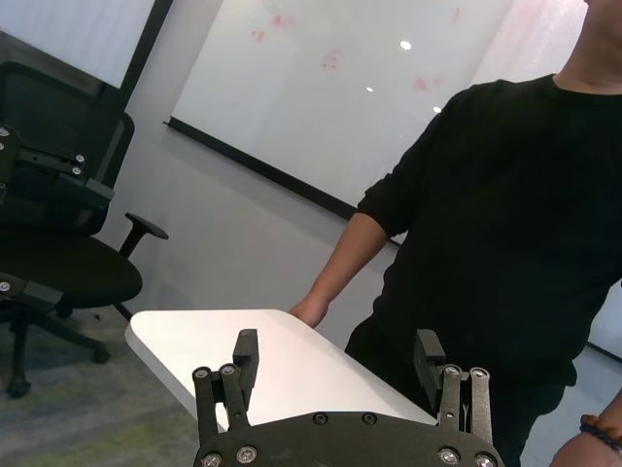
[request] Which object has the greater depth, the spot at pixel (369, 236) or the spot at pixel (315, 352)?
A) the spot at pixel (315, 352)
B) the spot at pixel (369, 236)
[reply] B
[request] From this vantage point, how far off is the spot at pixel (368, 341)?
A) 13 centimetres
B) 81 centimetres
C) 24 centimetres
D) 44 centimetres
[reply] B
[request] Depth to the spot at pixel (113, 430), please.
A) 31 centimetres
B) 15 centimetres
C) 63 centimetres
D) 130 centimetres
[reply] D
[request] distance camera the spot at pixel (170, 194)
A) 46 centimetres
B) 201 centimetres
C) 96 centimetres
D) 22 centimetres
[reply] B
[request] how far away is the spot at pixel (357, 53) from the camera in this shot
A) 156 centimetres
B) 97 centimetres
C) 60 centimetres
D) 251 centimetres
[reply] A
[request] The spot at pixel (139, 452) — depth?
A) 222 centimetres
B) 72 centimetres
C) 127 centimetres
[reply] C
